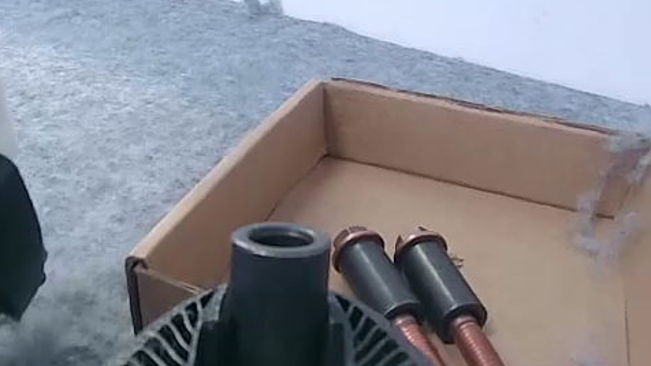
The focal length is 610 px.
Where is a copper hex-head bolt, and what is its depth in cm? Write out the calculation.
Position in the image: (456, 313)
Edge pixels: (437, 331), (481, 305)
Span in pixels = sqrt((481 - 437)^2 + (331 - 305)^2) = 51 px
True span ≈ 1.8 cm
Depth = focal length * true span / span in pixels = 610 * 1.8 / 51 = 21.5 cm
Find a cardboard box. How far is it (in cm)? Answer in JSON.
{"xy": [389, 160], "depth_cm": 31.9}
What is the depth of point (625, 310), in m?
0.241
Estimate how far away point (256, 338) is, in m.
0.114
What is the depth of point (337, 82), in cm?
30.8
